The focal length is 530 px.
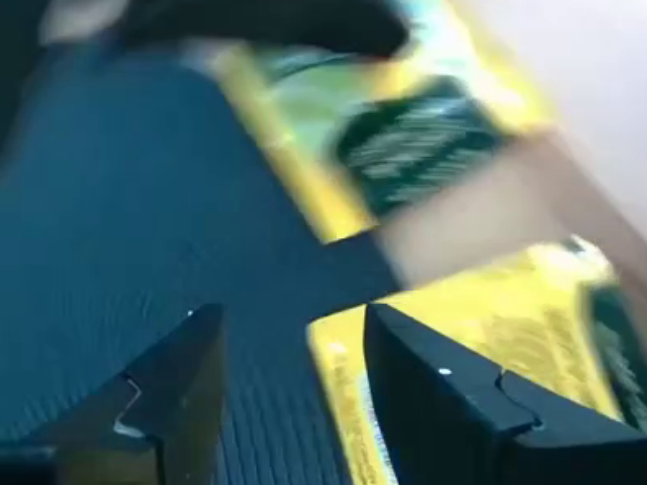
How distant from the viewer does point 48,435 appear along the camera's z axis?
5.3 cm

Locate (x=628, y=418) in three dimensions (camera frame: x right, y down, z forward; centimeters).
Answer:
(6.4, 3.7, 12.1)

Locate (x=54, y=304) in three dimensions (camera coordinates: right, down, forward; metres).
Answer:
(-0.102, 0.024, 0.190)

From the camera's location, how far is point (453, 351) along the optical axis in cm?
8.6

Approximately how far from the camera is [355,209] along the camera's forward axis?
0.156 metres

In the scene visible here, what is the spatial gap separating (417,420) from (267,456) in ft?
0.281

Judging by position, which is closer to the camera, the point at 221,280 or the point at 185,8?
the point at 185,8

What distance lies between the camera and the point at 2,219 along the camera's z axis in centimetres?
20.5

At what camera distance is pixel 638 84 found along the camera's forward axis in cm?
13.9

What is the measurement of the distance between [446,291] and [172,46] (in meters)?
0.089

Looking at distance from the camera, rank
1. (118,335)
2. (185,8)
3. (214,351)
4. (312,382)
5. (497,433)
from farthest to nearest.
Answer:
(118,335) > (312,382) > (185,8) > (214,351) > (497,433)

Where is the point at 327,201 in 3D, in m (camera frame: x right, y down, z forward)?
(0.001, -0.012, 0.159)

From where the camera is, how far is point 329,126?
0.529 feet

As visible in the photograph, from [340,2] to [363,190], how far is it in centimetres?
5.3

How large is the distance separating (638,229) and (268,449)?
11.3 cm

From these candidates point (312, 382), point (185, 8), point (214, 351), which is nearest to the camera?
point (214, 351)

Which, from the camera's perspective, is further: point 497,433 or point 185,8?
point 185,8

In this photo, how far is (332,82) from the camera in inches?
6.38

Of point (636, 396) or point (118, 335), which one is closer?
point (636, 396)

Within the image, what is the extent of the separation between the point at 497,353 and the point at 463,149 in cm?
5.5

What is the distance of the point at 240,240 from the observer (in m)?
0.167

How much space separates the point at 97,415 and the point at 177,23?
0.288 ft

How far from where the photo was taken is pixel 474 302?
0.444 ft
